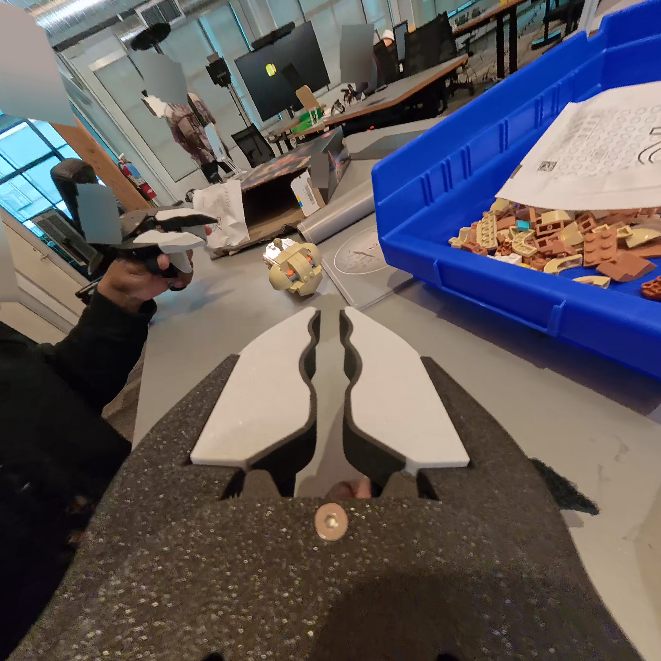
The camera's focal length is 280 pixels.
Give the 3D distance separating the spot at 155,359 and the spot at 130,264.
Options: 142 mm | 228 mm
142 mm
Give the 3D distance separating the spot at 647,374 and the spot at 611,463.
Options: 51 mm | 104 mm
51 mm
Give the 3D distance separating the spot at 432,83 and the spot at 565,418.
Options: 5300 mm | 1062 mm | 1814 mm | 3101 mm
3101 mm
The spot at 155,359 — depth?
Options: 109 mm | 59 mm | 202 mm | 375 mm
375 mm
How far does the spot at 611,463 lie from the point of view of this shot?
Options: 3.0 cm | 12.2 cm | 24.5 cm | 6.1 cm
12.2 cm
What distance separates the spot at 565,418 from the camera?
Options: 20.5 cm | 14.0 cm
14.0 cm
